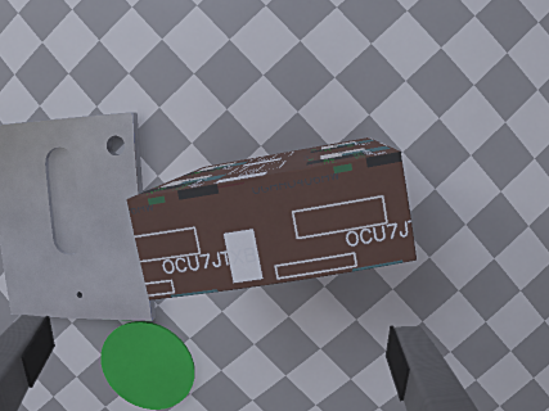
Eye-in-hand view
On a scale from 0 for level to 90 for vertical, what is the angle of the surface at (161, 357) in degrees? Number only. 0
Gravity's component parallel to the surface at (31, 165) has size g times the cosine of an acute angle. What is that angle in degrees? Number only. 90
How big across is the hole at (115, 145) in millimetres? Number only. 18
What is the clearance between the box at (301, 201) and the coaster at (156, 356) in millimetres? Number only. 108
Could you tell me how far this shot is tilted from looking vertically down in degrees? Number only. 11
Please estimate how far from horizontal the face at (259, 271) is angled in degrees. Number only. 0
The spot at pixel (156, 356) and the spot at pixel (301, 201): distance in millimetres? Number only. 296
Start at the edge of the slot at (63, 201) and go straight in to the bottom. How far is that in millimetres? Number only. 5
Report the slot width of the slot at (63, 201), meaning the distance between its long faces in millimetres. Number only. 31
